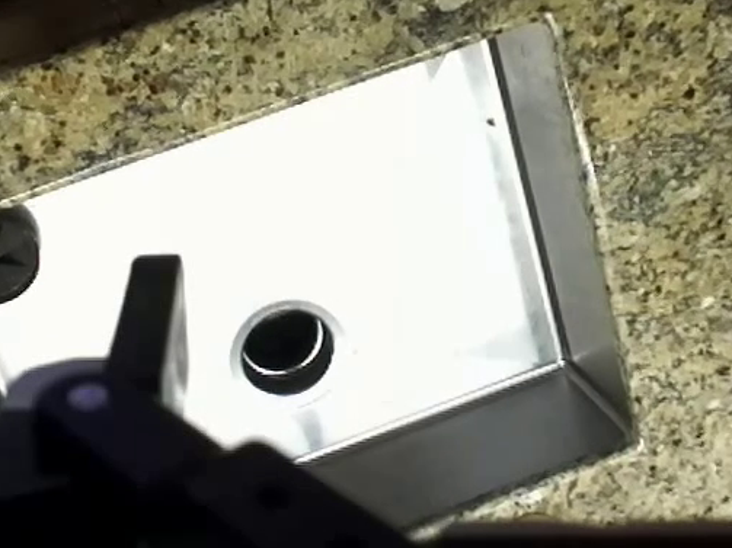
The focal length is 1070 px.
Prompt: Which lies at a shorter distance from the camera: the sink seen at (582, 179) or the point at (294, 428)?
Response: sink seen at (582, 179)

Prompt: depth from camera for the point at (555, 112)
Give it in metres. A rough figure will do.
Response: 0.84

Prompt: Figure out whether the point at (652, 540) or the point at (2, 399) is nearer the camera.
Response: point at (652, 540)

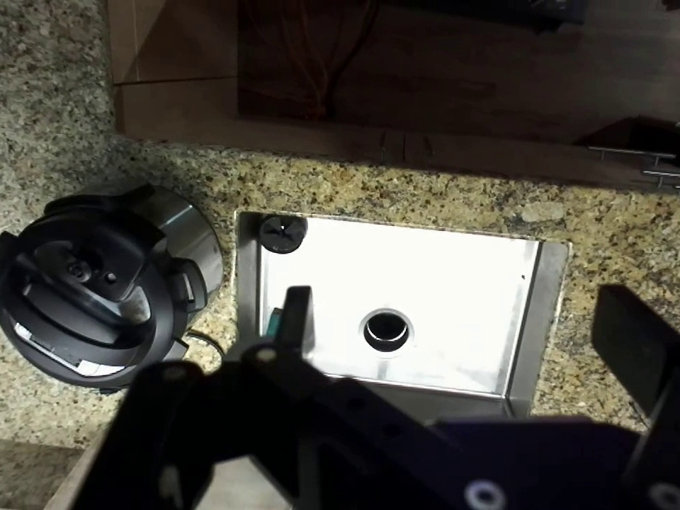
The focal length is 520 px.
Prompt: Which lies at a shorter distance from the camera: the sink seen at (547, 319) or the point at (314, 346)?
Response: sink seen at (547, 319)

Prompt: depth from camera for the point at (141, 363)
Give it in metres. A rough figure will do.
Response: 0.64

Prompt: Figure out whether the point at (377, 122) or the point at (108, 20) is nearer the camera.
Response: point at (108, 20)

